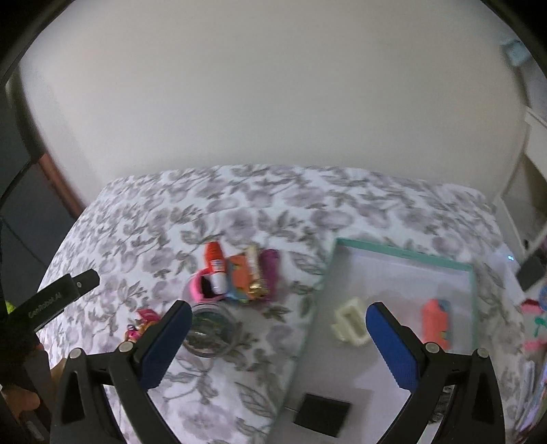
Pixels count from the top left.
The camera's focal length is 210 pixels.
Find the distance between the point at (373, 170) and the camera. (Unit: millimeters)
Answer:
That's 405 millimeters.
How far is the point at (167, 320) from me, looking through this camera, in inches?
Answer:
3.2 inches from the camera.
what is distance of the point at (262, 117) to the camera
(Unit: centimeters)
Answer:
Maybe 39.1 centimeters.
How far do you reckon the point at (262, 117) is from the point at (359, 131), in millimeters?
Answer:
Somewhere around 205 millimeters.
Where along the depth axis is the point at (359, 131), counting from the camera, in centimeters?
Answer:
It's about 35.6 centimeters away.
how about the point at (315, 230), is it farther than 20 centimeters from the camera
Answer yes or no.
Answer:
yes
